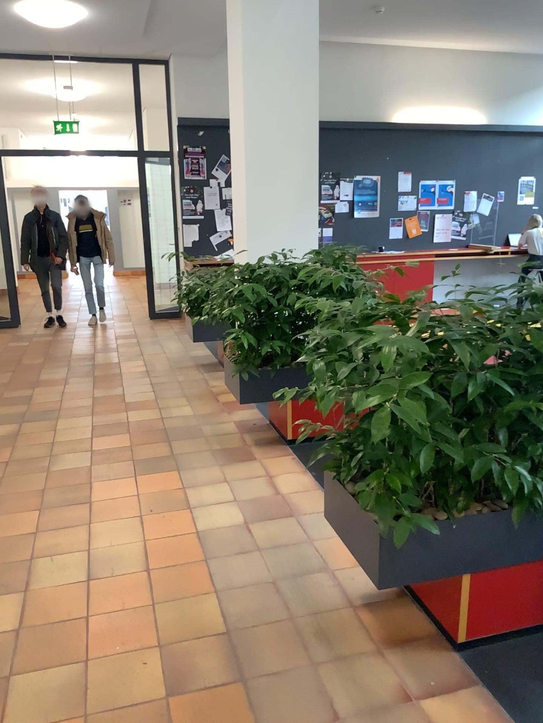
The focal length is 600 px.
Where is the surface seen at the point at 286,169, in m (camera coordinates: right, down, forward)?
(0.12, -1.41, 4.59)

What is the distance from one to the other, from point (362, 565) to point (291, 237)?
124 inches

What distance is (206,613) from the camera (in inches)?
91.1

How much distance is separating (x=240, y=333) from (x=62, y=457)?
54.5 inches

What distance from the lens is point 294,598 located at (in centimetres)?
239

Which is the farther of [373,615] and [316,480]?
[316,480]

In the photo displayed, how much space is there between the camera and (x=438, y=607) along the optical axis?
7.19 ft

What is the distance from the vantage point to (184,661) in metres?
2.07

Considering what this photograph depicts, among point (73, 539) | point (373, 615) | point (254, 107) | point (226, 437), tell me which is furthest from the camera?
point (254, 107)

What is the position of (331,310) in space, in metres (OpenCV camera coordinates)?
(0.20, -0.14, 1.99)

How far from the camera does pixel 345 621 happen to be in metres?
2.25

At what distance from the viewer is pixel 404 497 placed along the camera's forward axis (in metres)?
1.85

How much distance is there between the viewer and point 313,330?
2.09 metres

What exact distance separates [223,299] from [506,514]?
2396mm

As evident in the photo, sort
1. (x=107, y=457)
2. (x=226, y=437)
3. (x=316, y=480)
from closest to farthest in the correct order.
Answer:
(x=316, y=480) → (x=107, y=457) → (x=226, y=437)

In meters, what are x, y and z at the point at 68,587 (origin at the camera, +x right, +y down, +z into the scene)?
(-0.84, 0.97, 2.49)

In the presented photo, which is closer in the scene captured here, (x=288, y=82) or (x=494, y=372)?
(x=494, y=372)

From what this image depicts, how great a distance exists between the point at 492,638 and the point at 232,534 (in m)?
1.23

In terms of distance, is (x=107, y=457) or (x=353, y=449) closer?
(x=353, y=449)

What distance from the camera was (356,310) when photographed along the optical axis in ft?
6.62

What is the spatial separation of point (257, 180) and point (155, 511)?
8.62 feet

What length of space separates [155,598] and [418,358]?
4.90 feet

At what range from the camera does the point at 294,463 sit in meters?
3.66
